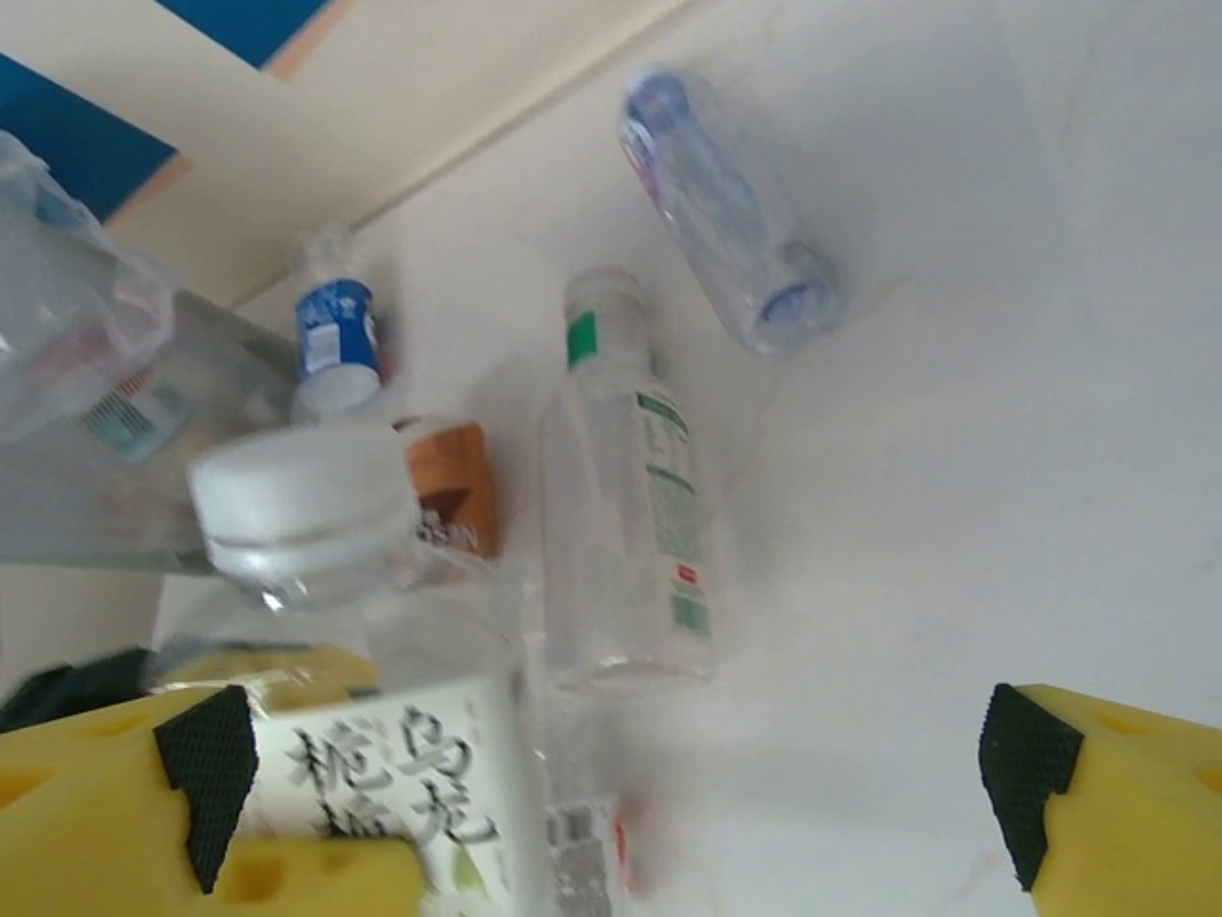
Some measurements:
Guess the length of the white cap at x=316, y=497. (in m)
0.038 meters

From this photo, how wide is the white cap at x=316, y=497 in m?
0.027 meters

